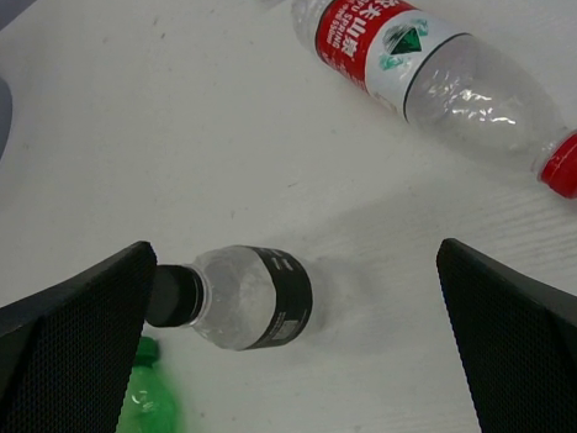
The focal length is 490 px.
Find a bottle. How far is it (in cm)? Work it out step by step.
Pixel: (418, 63)
Endpoints: (424, 128), (475, 39)
Size in the image = sqrt((475 - 424)^2 + (128 - 39)^2) = 103 px
Real size: about 5.7 cm
Distance = focal length * real size / size in the image = 490 * 5.7 / 103 = 27.1 cm
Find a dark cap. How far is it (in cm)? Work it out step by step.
Pixel: (176, 288)
Endpoints: (170, 326), (183, 267)
Size in the image = sqrt((183 - 170)^2 + (326 - 267)^2) = 60 px
Real size: about 3.0 cm
Distance = focal length * real size / size in the image = 490 * 3.0 / 60 = 24.5 cm
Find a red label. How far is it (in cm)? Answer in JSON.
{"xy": [349, 25], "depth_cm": 30.9}
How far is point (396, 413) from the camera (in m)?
0.30
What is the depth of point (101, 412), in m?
0.11
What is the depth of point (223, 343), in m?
0.27
